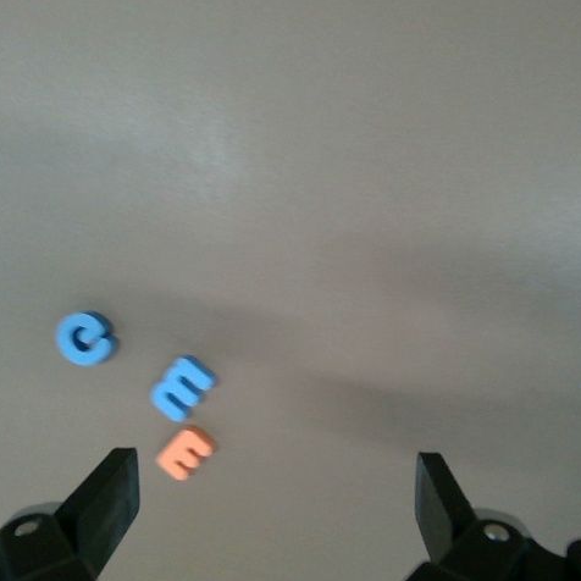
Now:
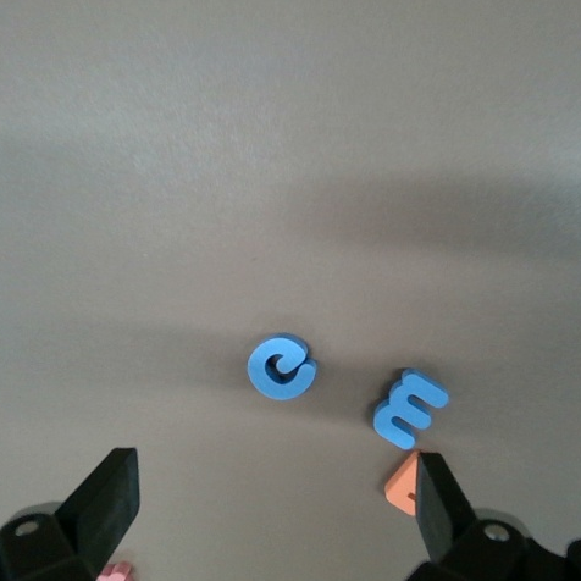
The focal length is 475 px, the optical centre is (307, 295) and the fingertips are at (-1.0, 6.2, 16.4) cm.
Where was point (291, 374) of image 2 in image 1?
[90, 344]
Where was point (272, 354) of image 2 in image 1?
[77, 326]
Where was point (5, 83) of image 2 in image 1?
out of view
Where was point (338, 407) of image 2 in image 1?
[124, 378]
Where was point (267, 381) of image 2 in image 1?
[70, 347]
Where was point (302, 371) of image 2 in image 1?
[100, 344]
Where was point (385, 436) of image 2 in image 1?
[159, 408]
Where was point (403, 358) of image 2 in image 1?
[184, 346]
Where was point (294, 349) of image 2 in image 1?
[96, 325]
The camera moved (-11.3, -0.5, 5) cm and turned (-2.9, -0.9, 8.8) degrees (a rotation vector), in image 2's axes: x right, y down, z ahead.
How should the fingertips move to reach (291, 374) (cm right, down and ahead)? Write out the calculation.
Same point in image 1: (90, 344)
Lens distortion: small
With the camera's turn undone = (90, 344) rotated by (2.9, 0.9, -8.8) degrees = (108, 351)
Shift in x = 108 − 291 = -183 px
Pixels from centre = 108 − 307 = -199 px
Depth = (focal length × move right − pixels from centre × move ahead) ÷ shift = (475 × (-11.3) − (-199) × 5) ÷ (-183) = (-5367.5 − (-995)) ÷ (-183) = -4372.5 ÷ (-183) = 23.9 cm
Right of the camera = (x − centre x) × depth ÷ focal length = (291 − 307) × 23.9 ÷ 475 = -0.8 cm
Down from the camera = (y − centre y) × depth ÷ focal length = (374 − 295) × 23.9 ÷ 475 = 4.0 cm
From the fingertips = (right, down, depth) − fingertips = (-0.8, 4.0, 23.9) − (-1.0, 6.2, 16.4) = (0.2, -2.2, 7.5) cm
Would closing now pinch that exact spot? no
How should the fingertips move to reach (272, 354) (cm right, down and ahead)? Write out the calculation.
Same point in image 1: (77, 326)
Lens distortion: small
With the camera's turn undone = (77, 326) rotated by (2.9, 0.9, -8.8) degrees = (92, 336)
Shift in x = 92 − 272 = -180 px
Pixels from centre = 92 − 307 = -215 px
Depth = (focal length × move right − pixels from centre × move ahead) ÷ shift = (475 × (-11.3) − (-215) × 5) ÷ (-180) = (-5367.5 − (-1075)) ÷ (-180) = -4292.5 ÷ (-180) = 23.8 cm
Right of the camera = (x − centre x) × depth ÷ focal length = (272 − 307) × 23.8 ÷ 475 = -1.8 cm
Down from the camera = (y − centre y) × depth ÷ focal length = (354 − 295) × 23.8 ÷ 475 = 3.0 cm
From the fingertips = (right, down, depth) − fingertips = (-1.8, 3.0, 23.8) − (-1.0, 6.2, 16.4) = (-0.8, -3.2, 7.4) cm
Would closing now pinch that exact spot? no
